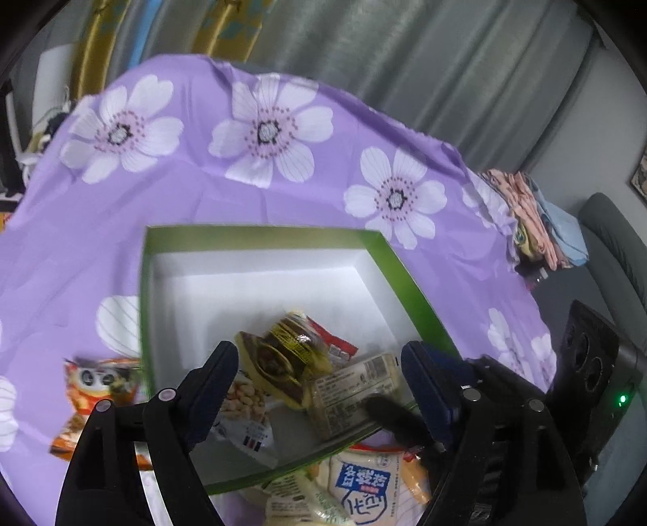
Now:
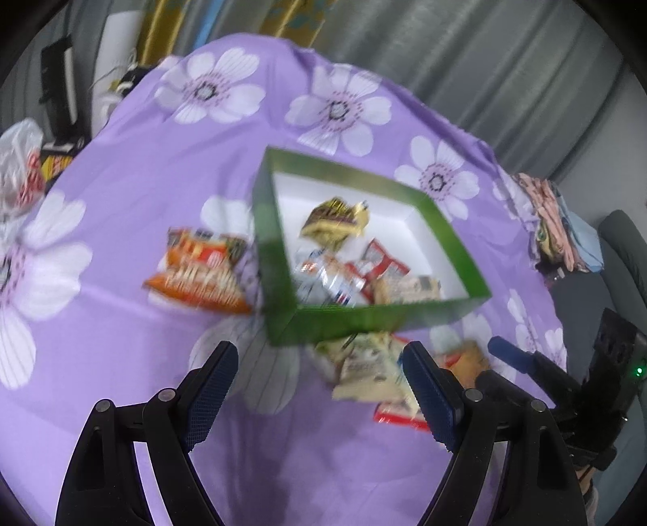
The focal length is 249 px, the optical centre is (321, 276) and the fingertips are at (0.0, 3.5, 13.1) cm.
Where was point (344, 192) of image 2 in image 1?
[267, 256]
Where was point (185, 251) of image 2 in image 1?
[77, 395]
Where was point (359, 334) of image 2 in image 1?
[281, 475]
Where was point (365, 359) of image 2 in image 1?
[287, 502]
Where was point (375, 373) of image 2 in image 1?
[300, 514]
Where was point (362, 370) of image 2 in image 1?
[286, 509]
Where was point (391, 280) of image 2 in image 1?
[327, 380]
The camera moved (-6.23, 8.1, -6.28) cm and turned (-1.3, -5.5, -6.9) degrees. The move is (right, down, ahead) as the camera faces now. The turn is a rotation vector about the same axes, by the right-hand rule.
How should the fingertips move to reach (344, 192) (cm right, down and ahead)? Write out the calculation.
Same point in image 1: (267, 256)
Lens distortion: small
Corrected for the turn = (267, 256) rotated by (1.3, 5.5, 6.9) degrees = (295, 246)
Shift in y = 246 - 192 = 54 px
Pixels from centre = 246 - 276 = -30 px
Depth = (focal length · move down - pixels from centre · move ahead) / shift = (249 · 8.1 - (-30) · (-6.28)) / 54 = (2016.9 - 188.4) / 54 = 1828.5 / 54 = 33.9 cm
Right of the camera ≈ 3.3 cm
Down from the camera ≈ -11.8 cm
From the fingertips = (right, down, depth) - fingertips = (3.3, -11.8, 33.9) - (0.0, 3.5, 13.1) = (3.3, -15.3, 20.8) cm
Is that point where the fingertips would close? no
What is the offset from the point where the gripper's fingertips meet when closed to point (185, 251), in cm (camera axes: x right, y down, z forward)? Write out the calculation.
Same point in image 1: (77, 395)
Lens distortion: too large to triangulate
Estimated depth ≈ 17.1 cm
Right of the camera ≈ -10.5 cm
Down from the camera ≈ -1.9 cm
From the fingertips = (right, down, depth) - fingertips = (-10.5, -1.9, 17.1) - (0.0, 3.5, 13.1) = (-10.5, -5.4, 4.0) cm
Is that point where the fingertips would close? no
